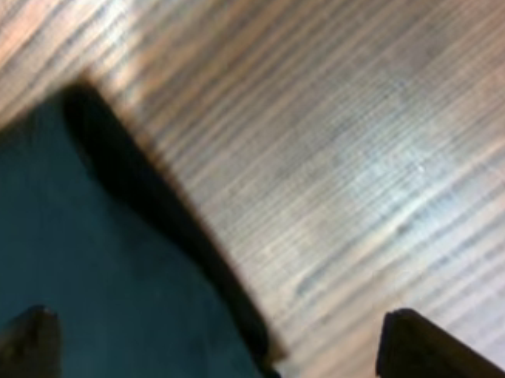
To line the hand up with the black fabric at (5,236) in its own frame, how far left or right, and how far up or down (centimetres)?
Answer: left: 8.3cm, down: 3.9cm
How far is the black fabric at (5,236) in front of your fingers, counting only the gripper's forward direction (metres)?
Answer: 0.088m
